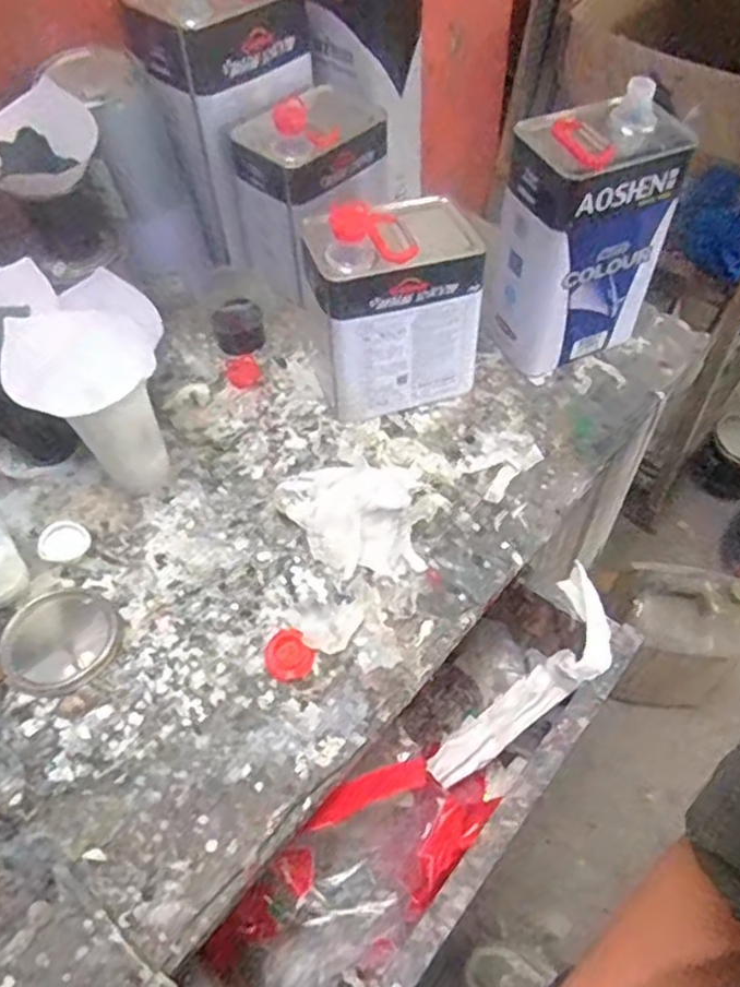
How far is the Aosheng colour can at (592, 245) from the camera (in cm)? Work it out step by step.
Edges: (633, 77), (535, 380)
True size ≈ 35.2 cm
Apparent size = √((633 − 535)² + (380 − 77)²) = 318 px
Focal length ≈ 740 px
Depth = focal length × true size / apparent size = 740 × 35.2 / 318 = 81.9 cm
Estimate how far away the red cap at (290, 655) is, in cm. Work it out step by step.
Edges: (290, 627), (290, 683)
True size ≈ 4.8 cm
Apparent size = 683 − 627 = 56 px
Depth = focal length × true size / apparent size = 740 × 4.8 / 56 = 63.4 cm
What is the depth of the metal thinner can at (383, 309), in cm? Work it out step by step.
Edges: (394, 202), (393, 413)
True size ≈ 22.1 cm
Apparent size = √((394 − 393)² + (413 − 202)²) = 211 px
Depth = focal length × true size / apparent size = 740 × 22.1 / 211 = 77.5 cm
